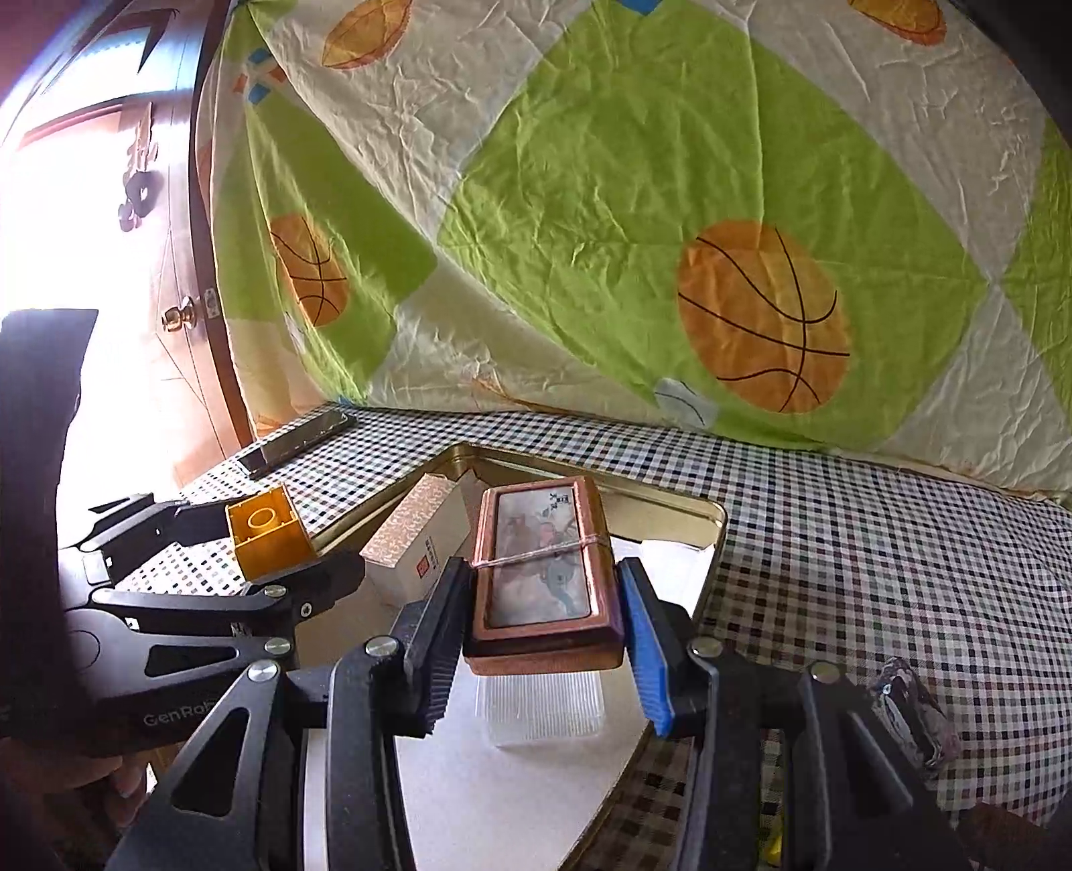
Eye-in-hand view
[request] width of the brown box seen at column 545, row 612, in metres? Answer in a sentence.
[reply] The brown box seen at column 545, row 612 is approximately 0.039 metres in width.
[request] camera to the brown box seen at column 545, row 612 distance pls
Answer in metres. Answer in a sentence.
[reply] The brown box seen at column 545, row 612 is at a depth of 0.101 metres.
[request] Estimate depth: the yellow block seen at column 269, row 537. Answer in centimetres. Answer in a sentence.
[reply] From the viewpoint of this photo, the yellow block seen at column 269, row 537 is 12.9 centimetres away.
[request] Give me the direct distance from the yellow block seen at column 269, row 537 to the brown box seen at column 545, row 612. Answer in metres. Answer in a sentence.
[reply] The distance of the yellow block seen at column 269, row 537 from the brown box seen at column 545, row 612 is about 0.108 metres.
